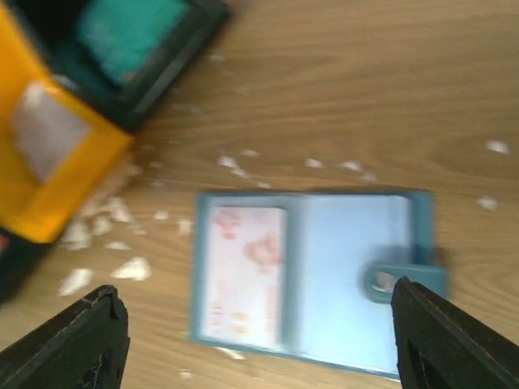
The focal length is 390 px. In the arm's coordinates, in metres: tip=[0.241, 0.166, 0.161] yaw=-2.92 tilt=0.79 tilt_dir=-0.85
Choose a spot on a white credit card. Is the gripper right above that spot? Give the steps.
White credit card: at (246, 236)
Where the gripper would land: (363, 280)
Gap right in the picture ≈ -0.078 m
Gap up in the picture ≈ 0.026 m
Picture right, in the arm's axes = (cos(yaw), sin(yaw)) = (cos(-2.92), sin(-2.92)) = (-0.976, -0.220)
Picture up, in the arm's axes = (-sin(yaw), cos(yaw)) = (0.220, -0.976)
Move = gap right * picture right + gap up * picture up = -0.078 * (-0.976, -0.220) + 0.026 * (0.220, -0.976) = (0.082, -0.008) m
New position = tip + move = (0.241, 0.166) + (0.082, -0.008) = (0.323, 0.158) m
Length of the move = sqrt(0.082^2 + (-0.008)^2) = 0.082 m
Lined up (within 0.02 m)? 0.082 >= 0.02, so no
